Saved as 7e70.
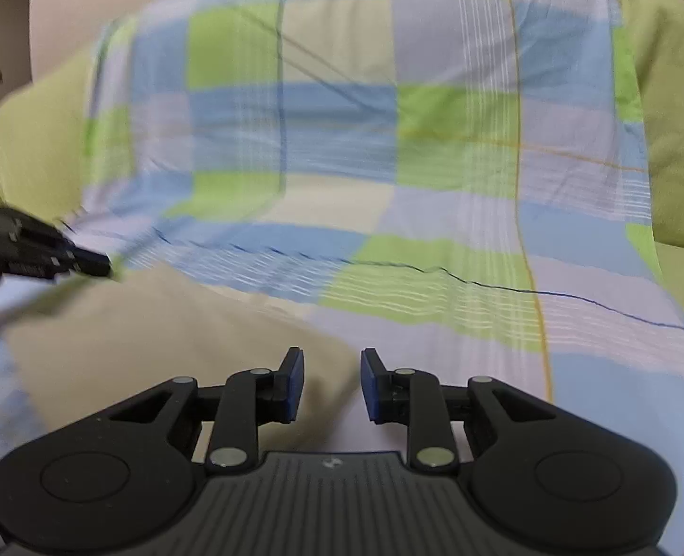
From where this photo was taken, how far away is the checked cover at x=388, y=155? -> 476 millimeters
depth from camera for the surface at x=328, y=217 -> 430 millimeters
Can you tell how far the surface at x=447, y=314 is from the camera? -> 239 millimeters
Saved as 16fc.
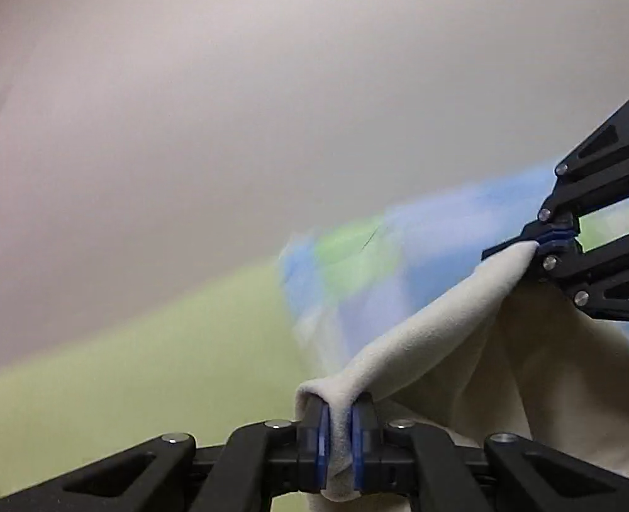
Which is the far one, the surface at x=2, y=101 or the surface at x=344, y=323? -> the surface at x=2, y=101
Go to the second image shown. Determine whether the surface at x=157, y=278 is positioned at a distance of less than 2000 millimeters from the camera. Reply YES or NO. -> YES
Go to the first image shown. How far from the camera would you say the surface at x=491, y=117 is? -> 412 millimeters
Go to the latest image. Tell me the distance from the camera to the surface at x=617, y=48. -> 1032 millimeters
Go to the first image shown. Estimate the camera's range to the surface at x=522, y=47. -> 356 millimeters
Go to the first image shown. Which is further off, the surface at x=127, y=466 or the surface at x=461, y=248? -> the surface at x=461, y=248
